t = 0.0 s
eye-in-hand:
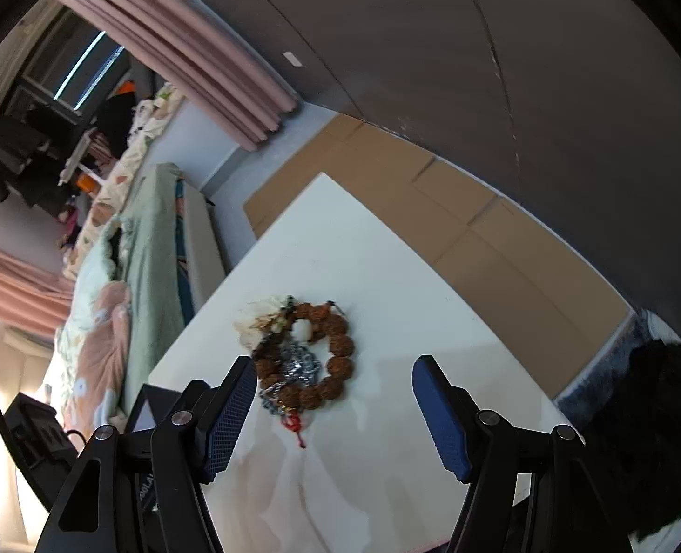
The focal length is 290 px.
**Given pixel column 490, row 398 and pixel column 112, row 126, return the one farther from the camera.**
Pixel column 112, row 126.

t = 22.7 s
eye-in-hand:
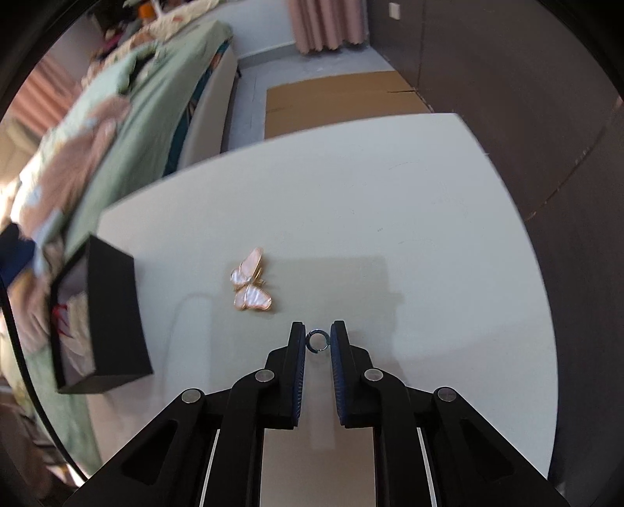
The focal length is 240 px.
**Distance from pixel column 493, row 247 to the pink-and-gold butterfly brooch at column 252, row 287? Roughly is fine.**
17 cm.

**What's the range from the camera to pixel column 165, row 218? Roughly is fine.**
20 cm.

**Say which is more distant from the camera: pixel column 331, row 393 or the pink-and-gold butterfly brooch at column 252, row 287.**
The pink-and-gold butterfly brooch at column 252, row 287.

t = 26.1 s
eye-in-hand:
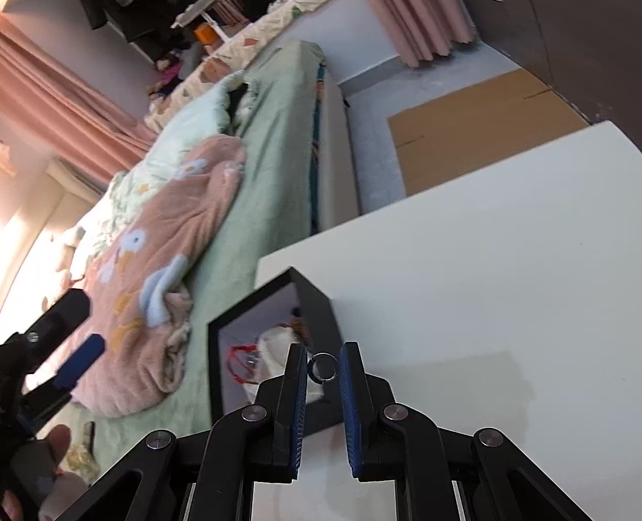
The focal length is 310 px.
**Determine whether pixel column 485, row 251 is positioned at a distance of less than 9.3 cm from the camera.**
No.

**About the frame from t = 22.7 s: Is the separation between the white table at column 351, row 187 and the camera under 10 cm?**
No.

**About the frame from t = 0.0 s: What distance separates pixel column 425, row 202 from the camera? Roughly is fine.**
78 cm.

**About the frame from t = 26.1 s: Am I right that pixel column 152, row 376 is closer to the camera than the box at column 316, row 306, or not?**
No.

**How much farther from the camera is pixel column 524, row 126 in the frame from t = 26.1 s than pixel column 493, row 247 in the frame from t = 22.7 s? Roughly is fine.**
64 cm.

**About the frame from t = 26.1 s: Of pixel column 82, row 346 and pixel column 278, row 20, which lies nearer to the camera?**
Pixel column 82, row 346.

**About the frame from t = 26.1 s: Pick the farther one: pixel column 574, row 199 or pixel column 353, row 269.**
Pixel column 353, row 269.

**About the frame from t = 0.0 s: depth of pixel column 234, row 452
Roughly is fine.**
24 cm.

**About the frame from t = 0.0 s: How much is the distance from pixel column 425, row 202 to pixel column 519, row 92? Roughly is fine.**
46 cm.

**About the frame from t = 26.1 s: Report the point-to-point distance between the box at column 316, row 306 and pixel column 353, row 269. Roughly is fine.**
7 cm.

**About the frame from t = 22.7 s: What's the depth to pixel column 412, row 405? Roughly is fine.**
6 cm.

